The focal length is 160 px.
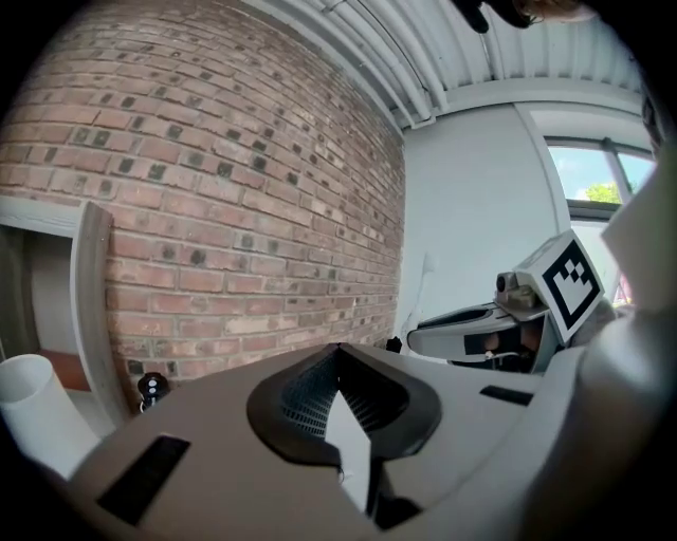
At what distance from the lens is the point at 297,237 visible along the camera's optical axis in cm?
51.2

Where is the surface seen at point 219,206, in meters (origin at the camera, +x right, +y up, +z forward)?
(-0.302, 0.159, 0.335)

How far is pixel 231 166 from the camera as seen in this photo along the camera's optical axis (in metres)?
0.337

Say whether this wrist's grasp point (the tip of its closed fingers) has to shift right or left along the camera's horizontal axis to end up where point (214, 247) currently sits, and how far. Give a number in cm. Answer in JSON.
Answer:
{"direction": "left", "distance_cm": 31.7}

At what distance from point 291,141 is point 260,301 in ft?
1.786

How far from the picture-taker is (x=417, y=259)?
1.104 meters

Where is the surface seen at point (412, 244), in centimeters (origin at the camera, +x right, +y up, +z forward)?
(55.1, 18.5, 113.4)

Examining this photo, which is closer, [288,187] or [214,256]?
[214,256]

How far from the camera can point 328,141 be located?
572mm

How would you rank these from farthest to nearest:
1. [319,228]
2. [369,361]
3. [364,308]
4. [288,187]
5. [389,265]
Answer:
[389,265] → [364,308] → [319,228] → [288,187] → [369,361]

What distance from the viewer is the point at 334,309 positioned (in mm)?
664

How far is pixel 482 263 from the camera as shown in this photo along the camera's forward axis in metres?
0.837

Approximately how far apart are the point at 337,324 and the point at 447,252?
89.5cm

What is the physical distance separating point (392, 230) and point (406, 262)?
28.1 cm

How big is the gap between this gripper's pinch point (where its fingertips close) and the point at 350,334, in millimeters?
702

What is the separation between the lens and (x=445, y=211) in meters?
1.005

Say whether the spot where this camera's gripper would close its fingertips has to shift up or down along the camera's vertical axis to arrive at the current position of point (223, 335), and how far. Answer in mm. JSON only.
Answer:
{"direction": "down", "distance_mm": 125}

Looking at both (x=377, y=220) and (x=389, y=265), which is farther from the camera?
(x=389, y=265)

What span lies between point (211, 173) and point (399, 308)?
1262mm

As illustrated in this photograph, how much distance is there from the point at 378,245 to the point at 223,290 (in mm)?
769

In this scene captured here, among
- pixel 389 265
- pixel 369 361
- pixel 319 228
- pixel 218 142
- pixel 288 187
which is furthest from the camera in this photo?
pixel 389 265

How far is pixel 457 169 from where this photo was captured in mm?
952

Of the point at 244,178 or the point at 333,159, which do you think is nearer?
the point at 244,178

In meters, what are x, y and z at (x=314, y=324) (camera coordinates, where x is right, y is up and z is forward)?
(-0.092, -0.214, 0.587)

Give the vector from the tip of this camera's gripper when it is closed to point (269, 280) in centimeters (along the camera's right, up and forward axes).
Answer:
(-21.4, 1.9, 34.1)

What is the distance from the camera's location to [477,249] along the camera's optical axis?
864mm

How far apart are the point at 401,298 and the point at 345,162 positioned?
38.15 inches
